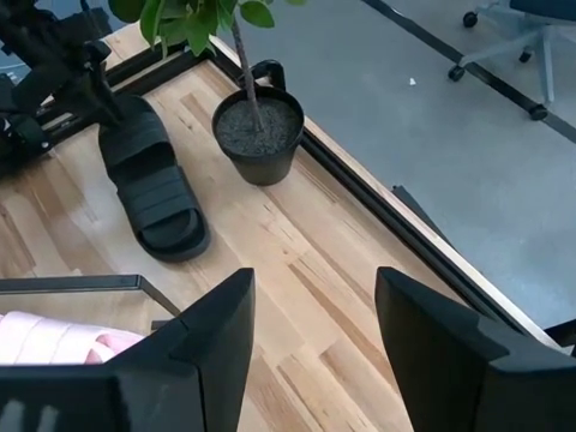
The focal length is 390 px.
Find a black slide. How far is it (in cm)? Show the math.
Position in the image: (157, 197)
Edges: (123, 122), (184, 259)
Size in the image = √((184 − 123)² + (259 − 122)²) = 150 px
Physical size ≈ 20.6 cm
Depth = focal length × physical size / size in the image = 390 × 20.6 / 150 = 53.6 cm
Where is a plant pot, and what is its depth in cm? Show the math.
Position in the image: (264, 166)
Edges: (212, 118), (296, 147)
Size in the image = √((296 − 212)² + (147 − 118)²) = 89 px
Physical size ≈ 12.3 cm
Depth = focal length × physical size / size in the image = 390 × 12.3 / 89 = 53.9 cm
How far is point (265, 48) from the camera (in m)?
2.036
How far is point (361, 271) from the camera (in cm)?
51.3
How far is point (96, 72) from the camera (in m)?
0.459
